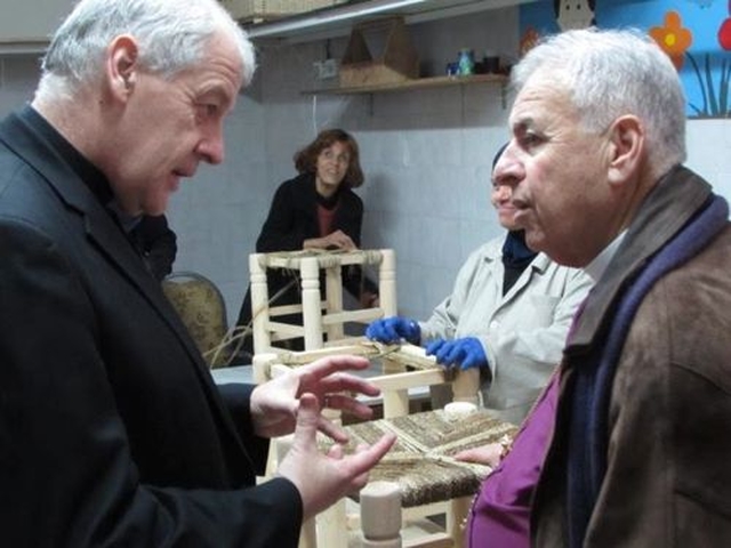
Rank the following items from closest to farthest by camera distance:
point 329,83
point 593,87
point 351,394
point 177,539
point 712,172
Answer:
1. point 177,539
2. point 593,87
3. point 351,394
4. point 712,172
5. point 329,83

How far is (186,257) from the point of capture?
5742mm

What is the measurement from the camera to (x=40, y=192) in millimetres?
1039

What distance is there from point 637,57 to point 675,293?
0.31 meters

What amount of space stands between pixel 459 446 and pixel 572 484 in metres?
0.84

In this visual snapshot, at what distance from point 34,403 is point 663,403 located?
0.63 m

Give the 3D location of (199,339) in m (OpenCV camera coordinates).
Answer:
(-0.74, 0.29, 4.39)

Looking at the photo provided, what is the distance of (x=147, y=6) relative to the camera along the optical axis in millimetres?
1085

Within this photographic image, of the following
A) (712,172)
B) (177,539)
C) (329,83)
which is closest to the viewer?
(177,539)

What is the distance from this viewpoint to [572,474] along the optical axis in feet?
3.74

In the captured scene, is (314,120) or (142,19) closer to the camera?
(142,19)

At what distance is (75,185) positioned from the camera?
1088 millimetres

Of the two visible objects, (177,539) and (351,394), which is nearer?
(177,539)

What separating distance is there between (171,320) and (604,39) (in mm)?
632

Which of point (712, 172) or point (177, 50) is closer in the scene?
point (177, 50)

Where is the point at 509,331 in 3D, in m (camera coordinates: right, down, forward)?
(0.37, 0.15, 2.52)

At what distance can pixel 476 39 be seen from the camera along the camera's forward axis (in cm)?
388

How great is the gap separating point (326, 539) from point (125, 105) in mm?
1036

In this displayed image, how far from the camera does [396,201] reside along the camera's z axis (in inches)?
183

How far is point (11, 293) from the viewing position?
36.6 inches

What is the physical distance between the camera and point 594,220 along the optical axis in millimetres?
1234

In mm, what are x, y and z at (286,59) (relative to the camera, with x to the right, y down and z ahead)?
(-442, -1192, 5504)

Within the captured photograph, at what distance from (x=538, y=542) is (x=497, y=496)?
0.99 ft
